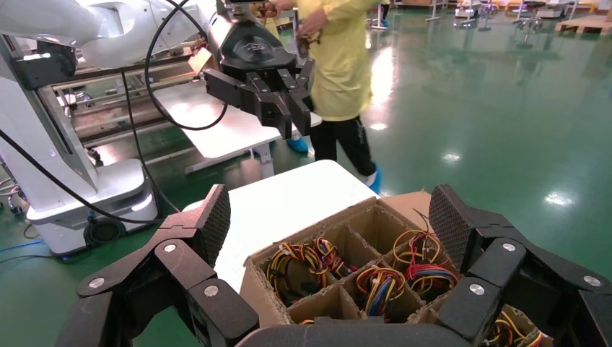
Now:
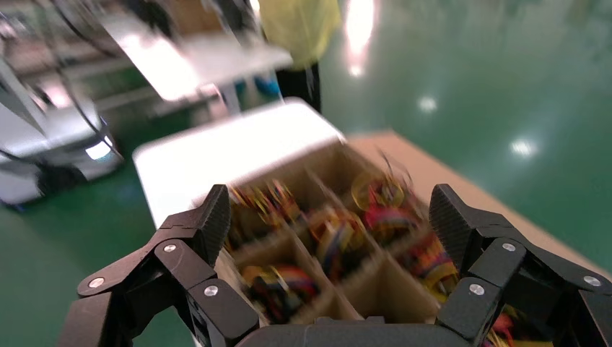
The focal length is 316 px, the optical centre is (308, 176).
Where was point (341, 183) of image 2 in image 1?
[380, 242]
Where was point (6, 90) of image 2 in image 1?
[69, 150]
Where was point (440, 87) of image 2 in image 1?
[464, 141]
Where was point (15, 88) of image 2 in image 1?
[77, 148]
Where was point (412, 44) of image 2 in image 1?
[432, 101]
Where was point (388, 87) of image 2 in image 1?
[412, 143]
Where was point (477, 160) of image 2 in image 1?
[508, 214]
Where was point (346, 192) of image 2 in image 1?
[387, 250]
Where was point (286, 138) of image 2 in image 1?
[319, 193]
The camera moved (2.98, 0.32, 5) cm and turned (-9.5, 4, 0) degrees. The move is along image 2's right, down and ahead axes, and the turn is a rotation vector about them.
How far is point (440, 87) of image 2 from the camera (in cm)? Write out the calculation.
Same point in image 1: (464, 141)
Lens distortion: small
With the camera's turn undone = (464, 141) rotated by (9.5, -4, 0) degrees = (442, 88)
Disparity in x = 442 - 440 = 2 px, too small to triangulate
Estimated depth ≈ 229.6 cm
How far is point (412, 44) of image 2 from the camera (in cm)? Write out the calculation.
Same point in image 1: (432, 101)
Lens distortion: small
With the camera's turn undone = (432, 101) rotated by (9.5, -4, 0) degrees = (413, 46)
Disparity in y = 46 - 44 = 2 px, too small to triangulate
Estimated depth ≈ 285.6 cm
